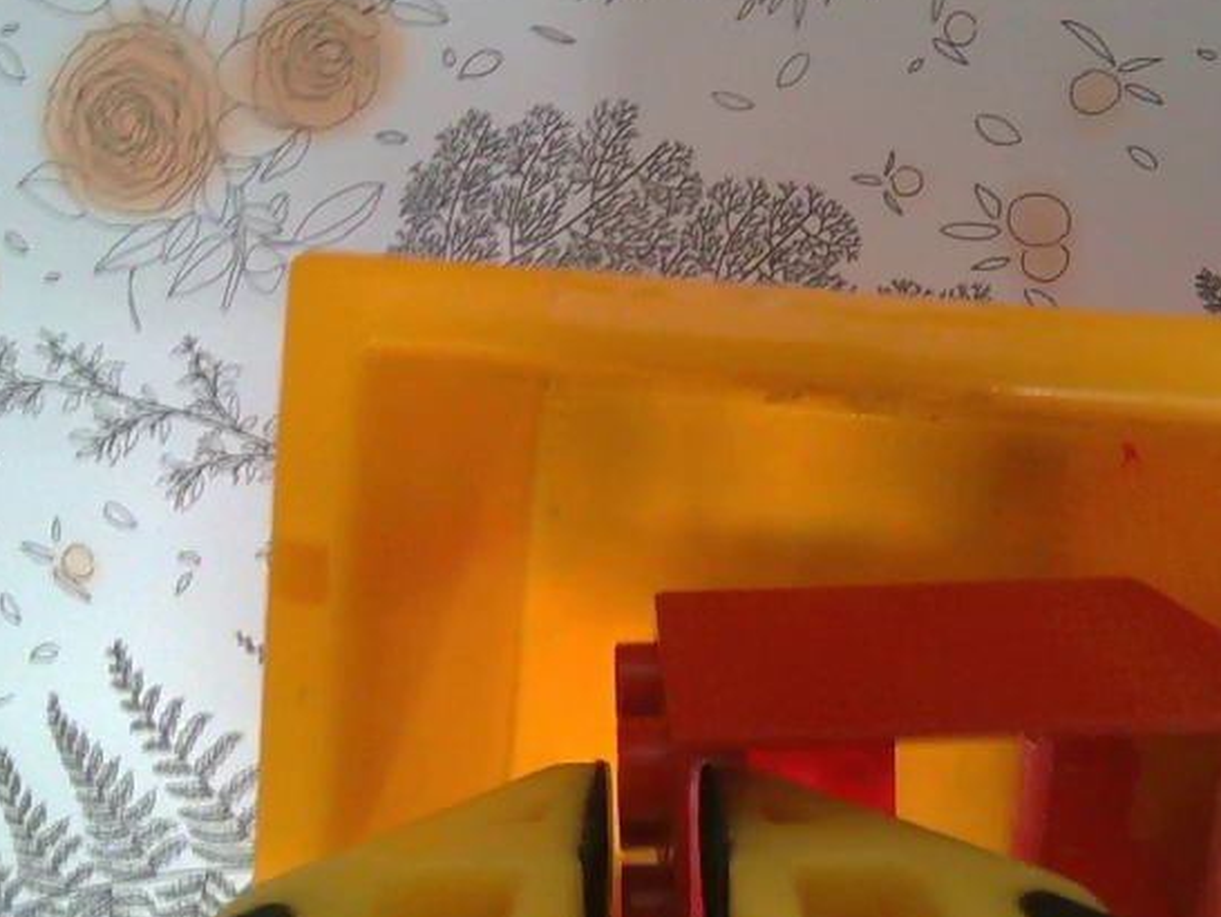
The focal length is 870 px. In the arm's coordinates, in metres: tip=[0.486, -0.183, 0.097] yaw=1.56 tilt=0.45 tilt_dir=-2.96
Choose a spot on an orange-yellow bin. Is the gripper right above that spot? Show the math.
Orange-yellow bin: pixel (399, 618)
Going straight down, the gripper lands at: (655, 805)
Error right in the image: about -0.032 m
Error up in the image: about 0.018 m
Image right, in the arm's axes = (cos(yaw), sin(yaw)) = (cos(1.56), sin(1.56)) = (0.011, 1.000)
Image up, in the arm's axes = (-sin(yaw), cos(yaw)) = (-1.000, 0.011)
Move = error right * image right + error up * image up = -0.032 * (0.011, 1.000) + 0.018 * (-1.000, 0.011) = (-0.018, -0.032) m
Goal = tip + move = (0.486, -0.183) + (-0.018, -0.032) = (0.468, -0.215) m
Length of the move = sqrt((-0.018)^2 + (-0.032)^2) = 0.037 m
Lined up (within 0.02 m)? 0.037 >= 0.02, so no
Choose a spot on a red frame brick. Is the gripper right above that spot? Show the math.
Red frame brick: pixel (964, 665)
Going straight down, the gripper lands at: (655, 805)
Error right in the image: about 0.033 m
Error up in the image: about 0.015 m
Image right, in the arm's axes = (cos(yaw), sin(yaw)) = (cos(1.56), sin(1.56)) = (0.011, 1.000)
Image up, in the arm's axes = (-sin(yaw), cos(yaw)) = (-1.000, 0.011)
Move = error right * image right + error up * image up = 0.033 * (0.011, 1.000) + 0.015 * (-1.000, 0.011) = (-0.015, 0.033) m
Goal = tip + move = (0.486, -0.183) + (-0.015, 0.033) = (0.471, -0.150) m
Length of the move = sqrt((-0.015)^2 + 0.033^2) = 0.036 m
Lined up (within 0.02 m)? 0.036 >= 0.02, so no
